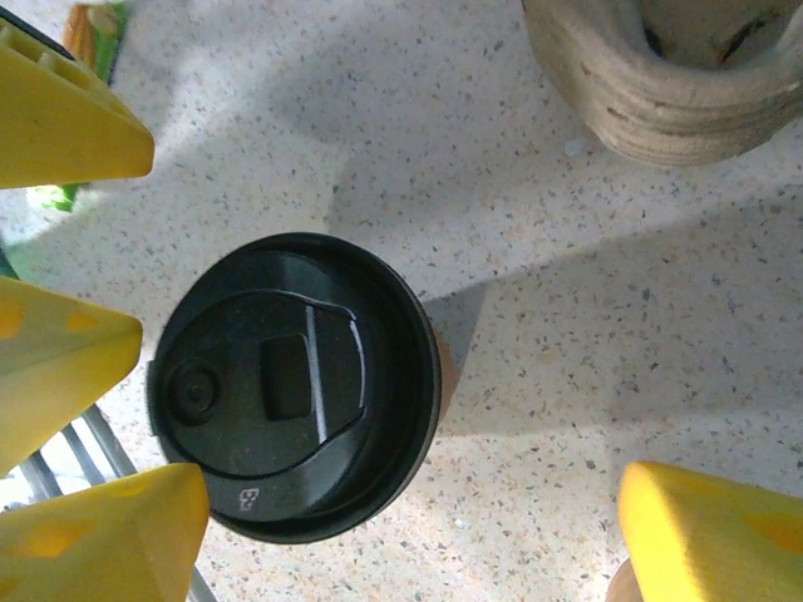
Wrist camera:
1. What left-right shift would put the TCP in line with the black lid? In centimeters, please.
Left: 3.0 centimetres
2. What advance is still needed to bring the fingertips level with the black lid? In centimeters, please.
About 3.8 centimetres
